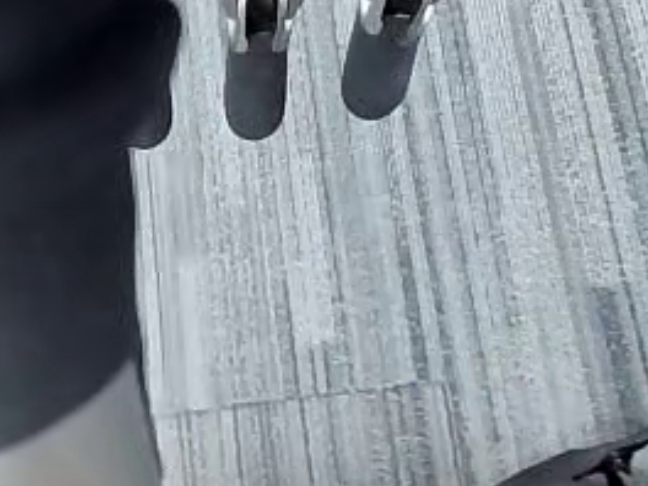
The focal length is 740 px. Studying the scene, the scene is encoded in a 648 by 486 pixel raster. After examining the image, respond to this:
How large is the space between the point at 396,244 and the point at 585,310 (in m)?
0.14

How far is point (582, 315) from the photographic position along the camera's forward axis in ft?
1.93

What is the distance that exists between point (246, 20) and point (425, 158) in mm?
497

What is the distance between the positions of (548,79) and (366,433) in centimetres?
31.1

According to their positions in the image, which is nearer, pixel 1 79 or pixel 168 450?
pixel 1 79

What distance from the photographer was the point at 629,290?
0.59m

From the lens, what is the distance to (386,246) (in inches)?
25.04

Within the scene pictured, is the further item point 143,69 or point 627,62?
point 627,62

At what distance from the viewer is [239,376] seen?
2.101ft

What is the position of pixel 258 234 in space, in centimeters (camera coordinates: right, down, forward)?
(-5.9, -0.8, 66.9)

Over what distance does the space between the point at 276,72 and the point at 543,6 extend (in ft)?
1.71

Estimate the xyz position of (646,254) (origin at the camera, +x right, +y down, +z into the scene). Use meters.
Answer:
(0.225, 0.010, 0.591)

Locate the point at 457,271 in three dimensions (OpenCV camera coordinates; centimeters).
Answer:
(10.1, 2.3, 61.7)

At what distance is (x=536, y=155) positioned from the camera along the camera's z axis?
2.056 feet

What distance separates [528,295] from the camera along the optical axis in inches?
23.64

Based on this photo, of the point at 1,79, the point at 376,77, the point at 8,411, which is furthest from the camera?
the point at 376,77

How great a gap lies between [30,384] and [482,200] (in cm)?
57.1

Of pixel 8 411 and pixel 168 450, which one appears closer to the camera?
pixel 8 411

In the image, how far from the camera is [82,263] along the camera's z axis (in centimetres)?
7.4

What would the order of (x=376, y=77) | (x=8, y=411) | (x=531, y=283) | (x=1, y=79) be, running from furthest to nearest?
(x=531, y=283)
(x=376, y=77)
(x=8, y=411)
(x=1, y=79)

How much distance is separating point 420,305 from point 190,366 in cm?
20.6

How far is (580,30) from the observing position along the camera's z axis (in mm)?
643

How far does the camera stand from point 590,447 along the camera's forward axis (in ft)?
1.82
